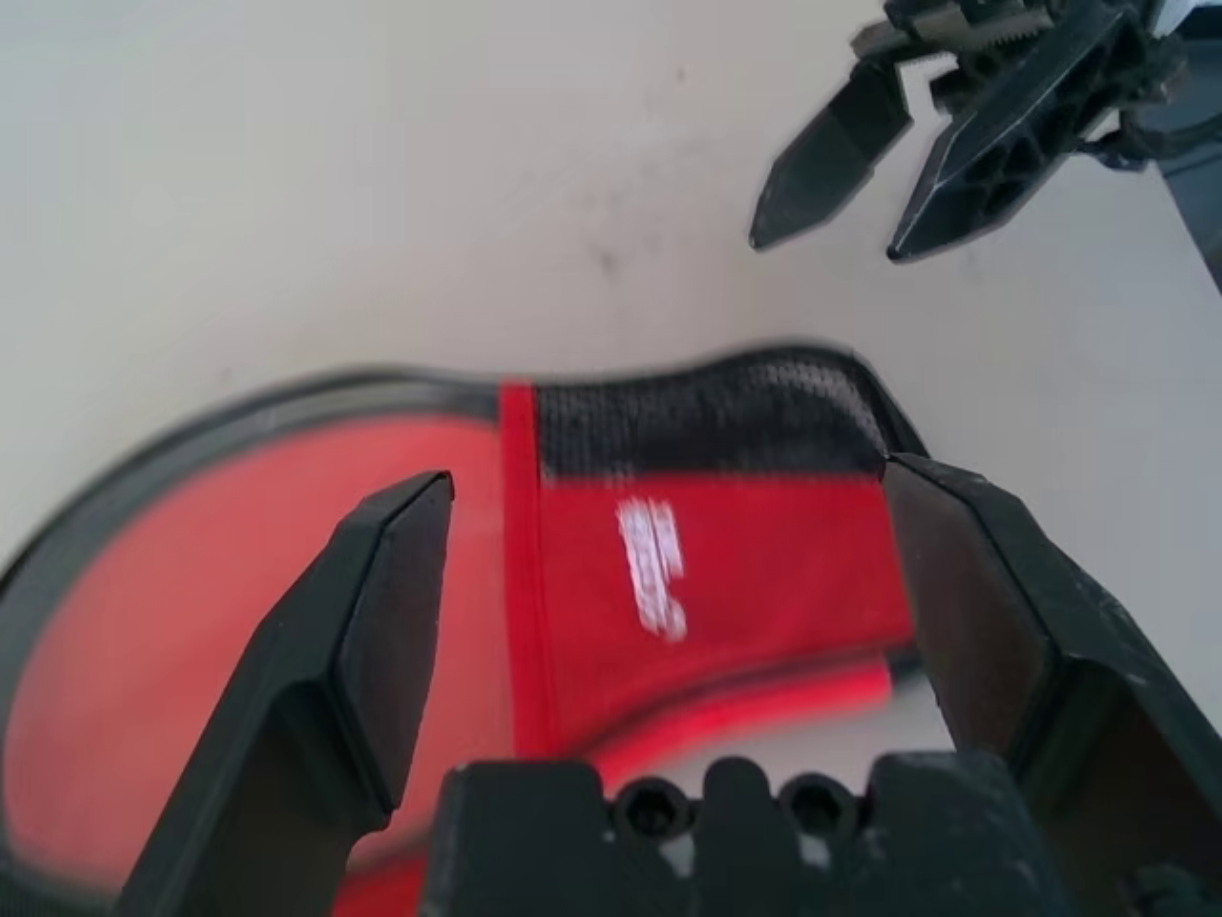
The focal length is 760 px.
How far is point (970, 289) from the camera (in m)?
0.300
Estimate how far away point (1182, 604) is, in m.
0.212
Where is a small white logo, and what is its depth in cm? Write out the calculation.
Pixel: (646, 524)
Endpoints: (630, 575), (683, 564)
Size in pixels = √((683 − 630)² + (575 − 564)²) = 54 px
Physical size ≈ 1.5 cm
Distance = focal length × physical size ÷ size in pixels = 760 × 1.5 ÷ 54 = 21.1 cm
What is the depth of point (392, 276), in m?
0.332
